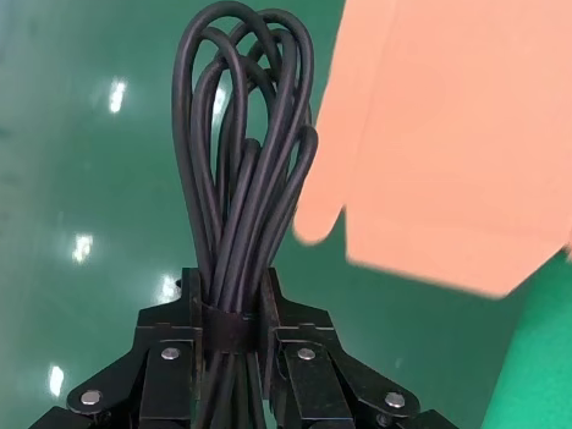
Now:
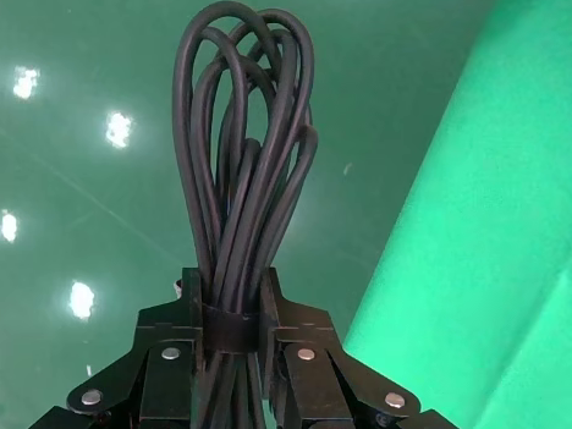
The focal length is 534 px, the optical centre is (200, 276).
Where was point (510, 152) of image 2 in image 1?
[557, 426]
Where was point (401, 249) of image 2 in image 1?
out of view
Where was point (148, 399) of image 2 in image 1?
on the gripper
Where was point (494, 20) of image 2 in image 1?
[525, 307]
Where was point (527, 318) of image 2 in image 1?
out of view
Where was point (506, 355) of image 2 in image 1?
out of view
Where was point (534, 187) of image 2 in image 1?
out of view
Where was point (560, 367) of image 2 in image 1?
out of view
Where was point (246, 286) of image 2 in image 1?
on the gripper
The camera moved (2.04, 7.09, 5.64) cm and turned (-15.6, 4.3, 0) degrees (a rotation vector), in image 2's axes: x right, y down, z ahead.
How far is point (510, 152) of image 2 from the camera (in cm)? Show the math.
Match in image 1: (557, 426)
Lens distortion: small
Corrected for the turn = (557, 426) rotated by (15.6, -4.3, 0) degrees = (490, 274)
Disparity in y = 274 − 152 = 122 px
Pixels from centre = 274 − 276 = -2 px
Depth = (focal length × move down − pixels from centre × move ahead) ÷ disparity = (534 × 7.09 − (-2) × 5.64) ÷ 122 = (3786.06 − (-11.28)) ÷ 122 = 3797.34 ÷ 122 = 31.1 cm
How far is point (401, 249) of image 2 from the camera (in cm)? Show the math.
Match in image 1: out of view, so can't triangulate
Depth by eye ≈ 35.7 cm
